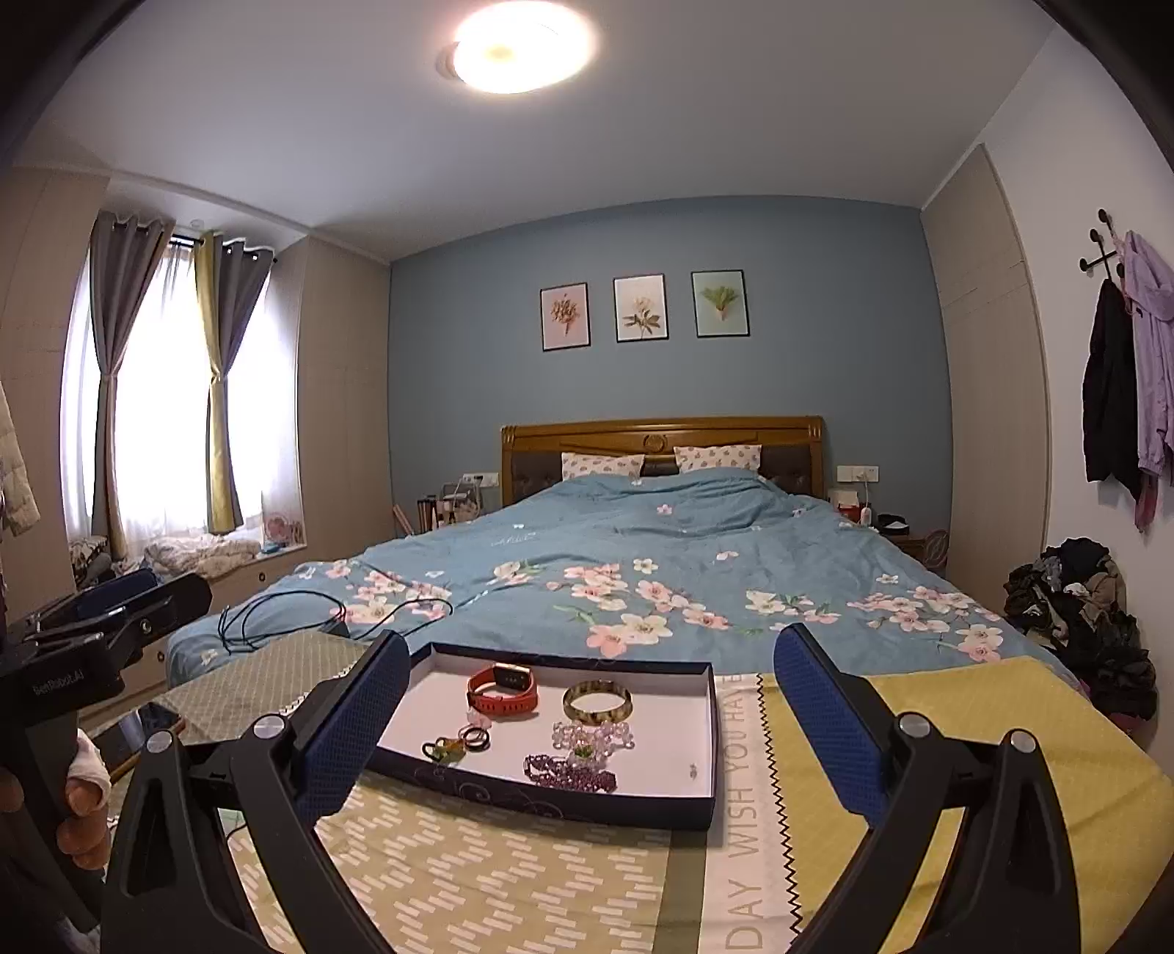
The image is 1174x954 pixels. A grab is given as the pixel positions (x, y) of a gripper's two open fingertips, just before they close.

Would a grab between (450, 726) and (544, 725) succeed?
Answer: No

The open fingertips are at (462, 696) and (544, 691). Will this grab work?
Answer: Yes

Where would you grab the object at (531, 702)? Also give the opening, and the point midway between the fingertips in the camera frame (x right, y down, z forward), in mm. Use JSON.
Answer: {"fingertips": [[458, 699], [547, 689]], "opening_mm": 86, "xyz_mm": [-82, 177, 397]}

